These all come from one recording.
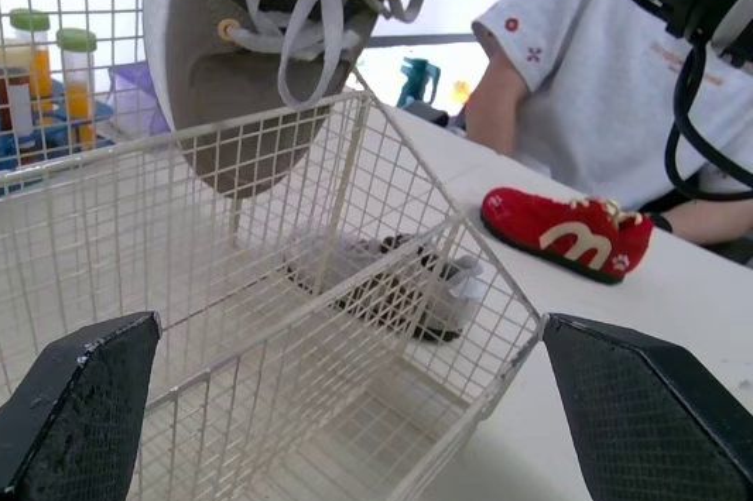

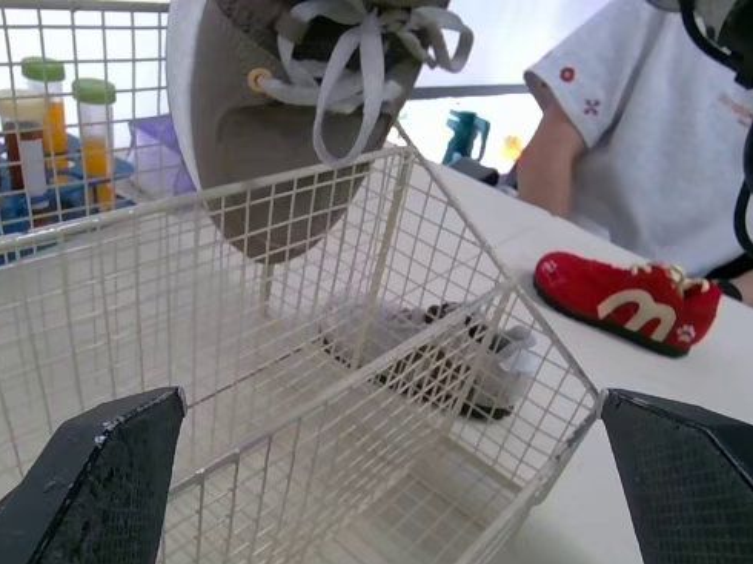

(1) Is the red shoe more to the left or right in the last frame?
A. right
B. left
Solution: A. right
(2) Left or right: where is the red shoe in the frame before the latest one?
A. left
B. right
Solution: B. right
